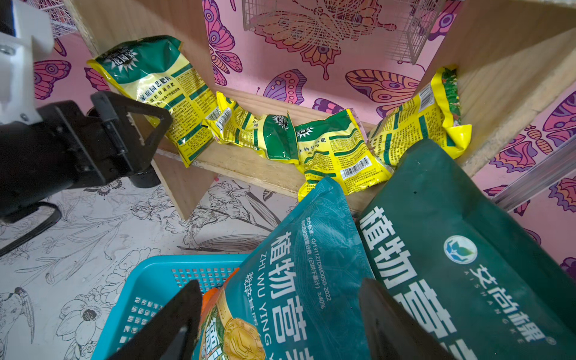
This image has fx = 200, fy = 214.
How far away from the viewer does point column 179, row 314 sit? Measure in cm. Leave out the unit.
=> 7.6
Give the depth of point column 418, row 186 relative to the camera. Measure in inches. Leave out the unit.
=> 7.4
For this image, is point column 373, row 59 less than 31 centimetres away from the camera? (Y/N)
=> N
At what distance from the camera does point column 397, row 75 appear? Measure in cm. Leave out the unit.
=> 46.7
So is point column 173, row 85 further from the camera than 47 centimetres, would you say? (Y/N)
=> N
